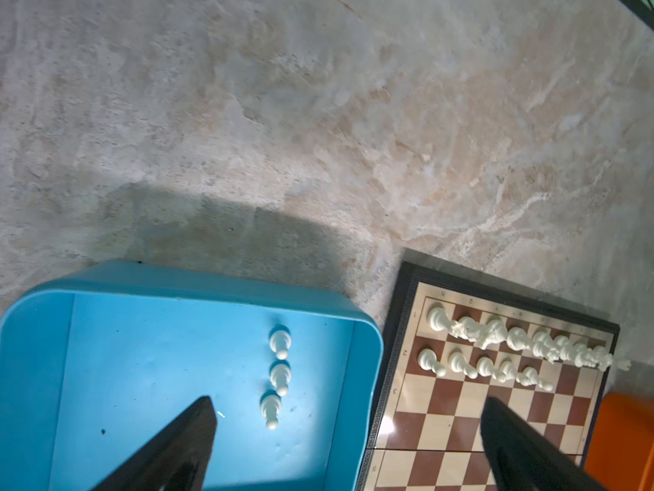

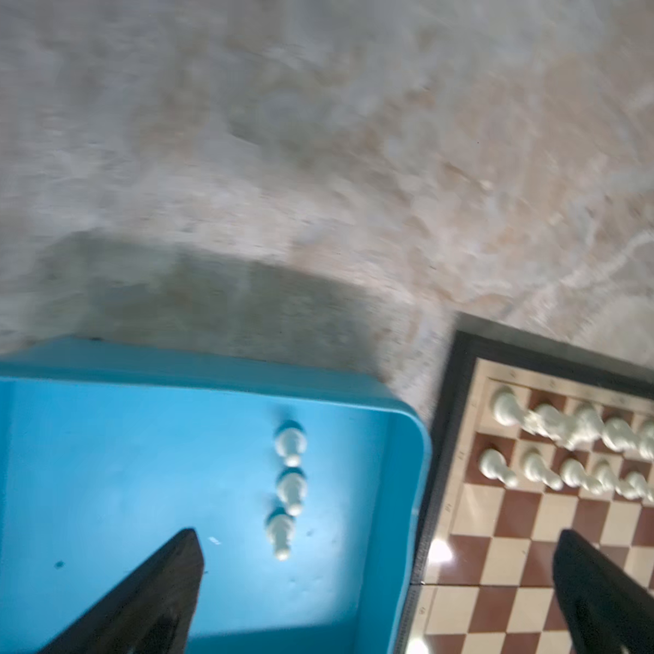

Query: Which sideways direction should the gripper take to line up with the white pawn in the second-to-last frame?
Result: right
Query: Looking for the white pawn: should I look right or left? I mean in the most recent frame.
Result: right
